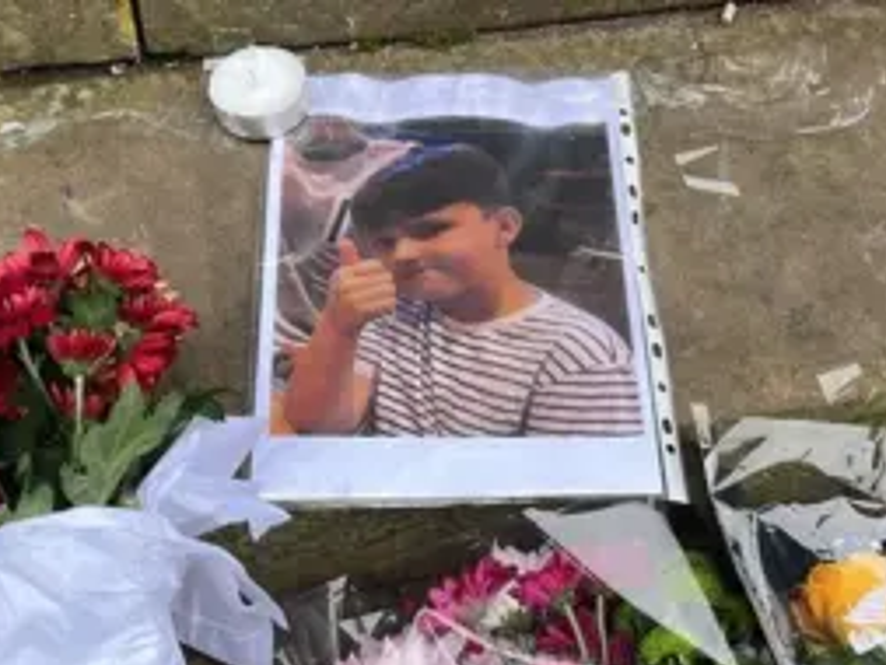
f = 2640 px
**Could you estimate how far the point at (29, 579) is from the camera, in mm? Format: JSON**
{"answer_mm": 1222}

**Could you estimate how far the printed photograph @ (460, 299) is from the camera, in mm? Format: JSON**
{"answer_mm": 1460}

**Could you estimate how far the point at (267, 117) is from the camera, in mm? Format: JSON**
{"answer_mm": 1516}

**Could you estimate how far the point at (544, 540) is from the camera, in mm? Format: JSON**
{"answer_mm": 1371}

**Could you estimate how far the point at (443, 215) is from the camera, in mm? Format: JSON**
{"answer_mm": 1495}

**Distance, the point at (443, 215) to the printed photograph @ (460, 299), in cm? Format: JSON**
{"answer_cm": 6.2}

